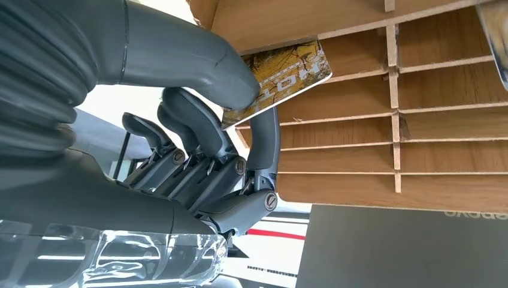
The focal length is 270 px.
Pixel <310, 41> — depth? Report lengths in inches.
Depth: 4.8 in.

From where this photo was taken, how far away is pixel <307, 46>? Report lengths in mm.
Pixel <307, 46> sits about 121 mm away.

